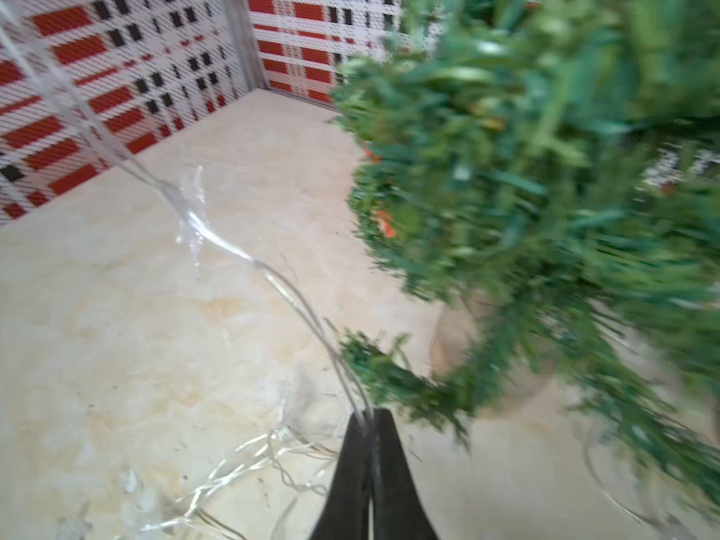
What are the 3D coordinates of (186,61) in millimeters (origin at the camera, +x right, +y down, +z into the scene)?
(-335, -379, 591)

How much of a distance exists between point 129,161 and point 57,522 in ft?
1.56

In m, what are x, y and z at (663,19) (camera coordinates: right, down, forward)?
(0.061, -0.047, 0.058)

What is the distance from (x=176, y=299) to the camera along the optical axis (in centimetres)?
34.5

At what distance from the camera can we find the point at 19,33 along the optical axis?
412 mm

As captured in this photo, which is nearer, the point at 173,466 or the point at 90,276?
the point at 173,466

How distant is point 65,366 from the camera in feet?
0.99

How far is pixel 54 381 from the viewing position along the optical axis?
0.962 feet

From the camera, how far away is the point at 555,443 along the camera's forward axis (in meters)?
0.25

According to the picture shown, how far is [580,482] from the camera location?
23.0cm

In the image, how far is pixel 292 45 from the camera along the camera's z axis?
62.3 centimetres

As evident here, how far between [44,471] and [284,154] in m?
0.45

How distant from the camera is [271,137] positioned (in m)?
0.55

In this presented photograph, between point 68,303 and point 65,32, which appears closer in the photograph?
point 68,303

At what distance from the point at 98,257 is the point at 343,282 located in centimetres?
31.1

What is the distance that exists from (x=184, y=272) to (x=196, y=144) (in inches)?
11.21

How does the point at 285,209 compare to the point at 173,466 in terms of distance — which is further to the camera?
the point at 285,209

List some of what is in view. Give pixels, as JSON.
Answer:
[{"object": "string light", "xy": [208, 234]}]
